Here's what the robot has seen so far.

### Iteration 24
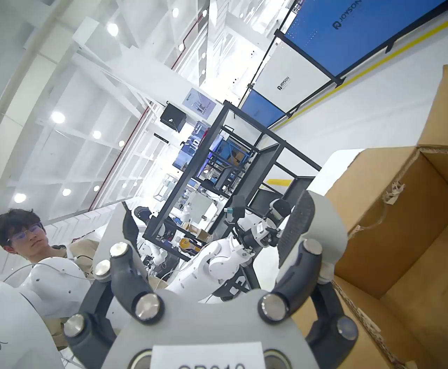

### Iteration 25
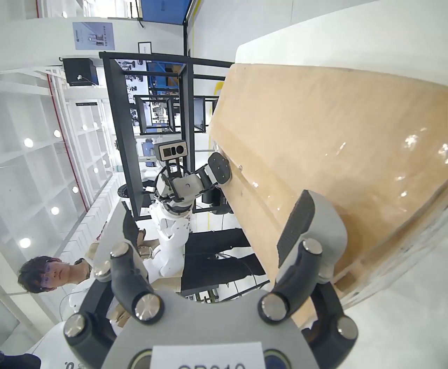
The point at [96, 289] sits 7 cm from the camera.
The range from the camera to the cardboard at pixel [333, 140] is 12 cm.
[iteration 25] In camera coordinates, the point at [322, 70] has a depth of 12 cm.
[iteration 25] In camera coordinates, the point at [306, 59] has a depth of 32 cm.
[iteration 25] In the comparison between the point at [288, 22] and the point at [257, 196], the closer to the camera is the point at [257, 196].
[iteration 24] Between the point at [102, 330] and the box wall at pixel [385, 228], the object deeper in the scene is the box wall at pixel [385, 228].
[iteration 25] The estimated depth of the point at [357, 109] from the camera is 10 cm.
